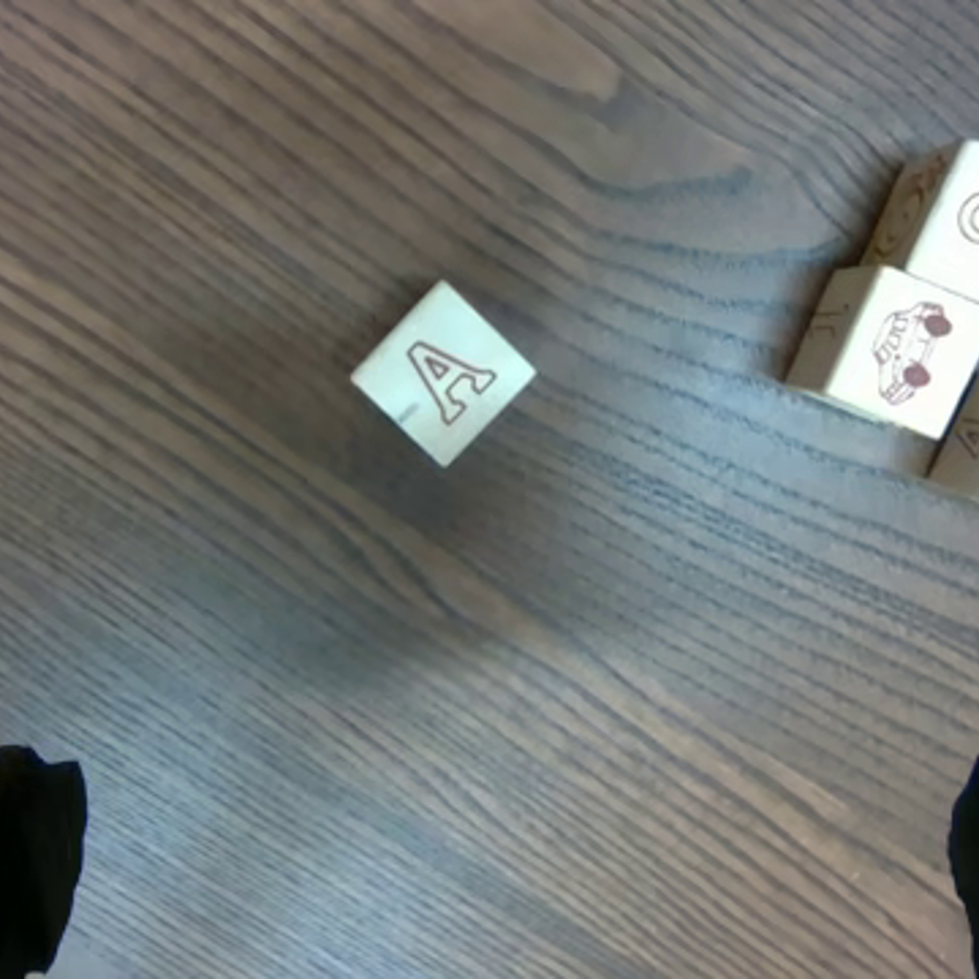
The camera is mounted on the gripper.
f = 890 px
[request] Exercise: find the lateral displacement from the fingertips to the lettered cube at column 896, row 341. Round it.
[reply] Should be 4 inches right.
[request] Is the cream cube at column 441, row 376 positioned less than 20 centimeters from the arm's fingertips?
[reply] yes
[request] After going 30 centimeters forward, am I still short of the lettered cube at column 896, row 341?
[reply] no
